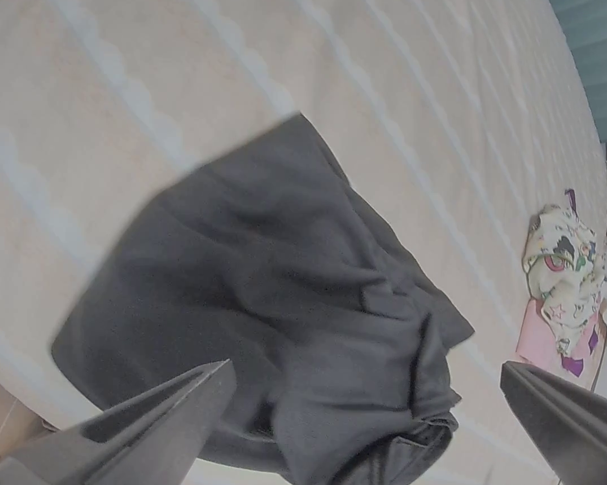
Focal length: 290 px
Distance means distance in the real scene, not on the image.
1. Work out how far the point at (383,309) is from the point at (294,51). No need to be exact. Answer in a sentence.
In the real scene, the point at (383,309) and the point at (294,51) are separated by 205 mm, point to point.
2. closer to camera: the point at (190,149) or the point at (416,427)? Answer in a sentence.
Between the point at (190,149) and the point at (416,427), the one closer to the camera is the point at (190,149).
3. Is distance camera to the point at (323,121) smaller than 90 mm?
Nope
4. which of the point at (294,51) and the point at (594,64) does the camera see from farther away
Answer in a sentence.
Of the point at (294,51) and the point at (594,64), the one sitting further away is the point at (594,64).
5. At what distance from the camera does the point at (346,261) appear? No need to be exact. Answer in a sentence.
The point at (346,261) appears at a camera distance of 194 mm.
